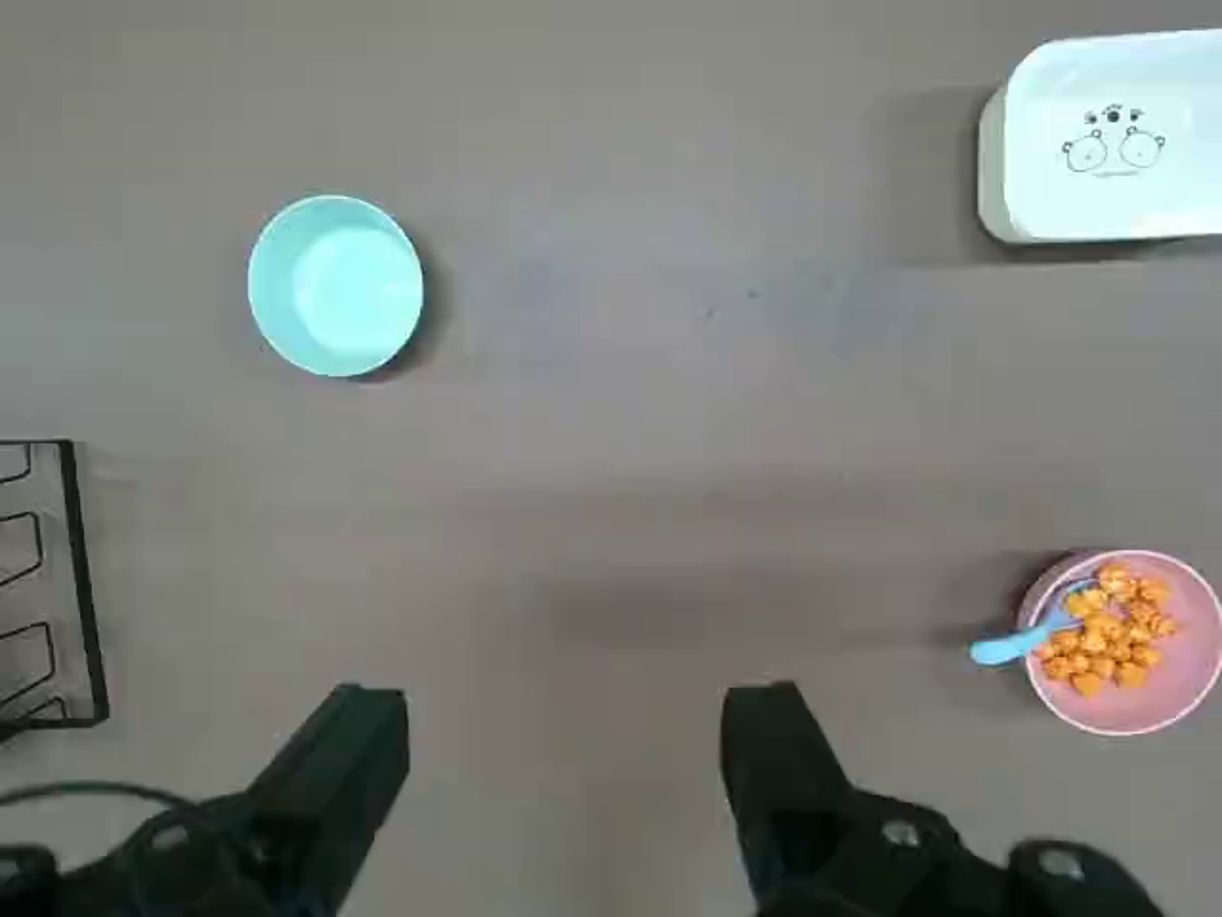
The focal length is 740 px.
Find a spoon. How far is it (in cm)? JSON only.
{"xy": [1016, 644], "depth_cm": 49.5}
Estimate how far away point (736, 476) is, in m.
0.550
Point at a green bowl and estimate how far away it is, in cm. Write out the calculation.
Position in the image: (337, 285)
Edge pixels: (336, 195), (336, 377)
Apparent size = 377 − 195 = 182 px
Physical size ≈ 12.2 cm
Depth = focal length × physical size ÷ apparent size = 740 × 12.2 ÷ 182 = 49.6 cm
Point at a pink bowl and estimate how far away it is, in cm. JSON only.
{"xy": [1186, 675], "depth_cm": 51.8}
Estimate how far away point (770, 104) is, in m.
0.514
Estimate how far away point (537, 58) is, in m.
0.513
